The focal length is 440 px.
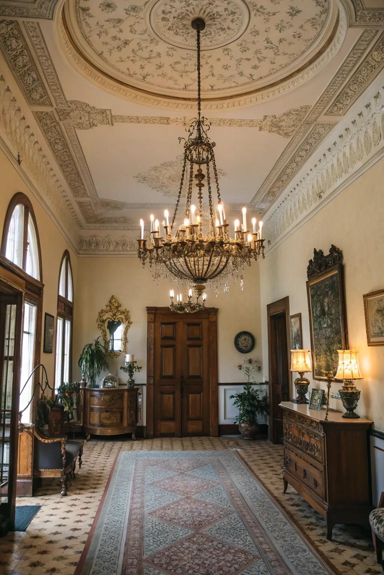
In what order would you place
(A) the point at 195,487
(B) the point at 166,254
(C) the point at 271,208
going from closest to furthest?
(B) the point at 166,254 → (A) the point at 195,487 → (C) the point at 271,208

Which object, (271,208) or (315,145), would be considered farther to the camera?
(271,208)

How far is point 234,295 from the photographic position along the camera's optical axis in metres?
9.92

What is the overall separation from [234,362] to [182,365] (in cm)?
114

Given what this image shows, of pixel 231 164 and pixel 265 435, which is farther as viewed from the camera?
pixel 265 435

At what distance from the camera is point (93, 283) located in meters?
9.70

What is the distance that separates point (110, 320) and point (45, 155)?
437 cm

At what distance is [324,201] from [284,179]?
4.38 feet

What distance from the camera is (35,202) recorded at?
5977 mm

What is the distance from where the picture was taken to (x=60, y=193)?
24.2 feet

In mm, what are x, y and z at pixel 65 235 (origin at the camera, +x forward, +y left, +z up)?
(8133, 2343, 964)

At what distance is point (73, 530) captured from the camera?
4.23m

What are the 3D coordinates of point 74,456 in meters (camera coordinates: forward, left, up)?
(5.71, 1.53, -2.21)

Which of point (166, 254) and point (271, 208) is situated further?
point (271, 208)

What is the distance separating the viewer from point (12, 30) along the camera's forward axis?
12.0 ft

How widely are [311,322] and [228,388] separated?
3.85 m

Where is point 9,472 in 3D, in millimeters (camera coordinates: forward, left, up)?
(4281, 1779, -1809)

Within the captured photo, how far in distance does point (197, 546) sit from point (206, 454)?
377 cm

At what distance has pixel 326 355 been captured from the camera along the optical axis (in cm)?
572

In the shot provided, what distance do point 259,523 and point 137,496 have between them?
162 centimetres

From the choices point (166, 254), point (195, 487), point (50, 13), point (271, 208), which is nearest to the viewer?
point (50, 13)

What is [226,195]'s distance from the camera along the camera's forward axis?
7.91 m

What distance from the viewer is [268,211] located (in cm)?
859
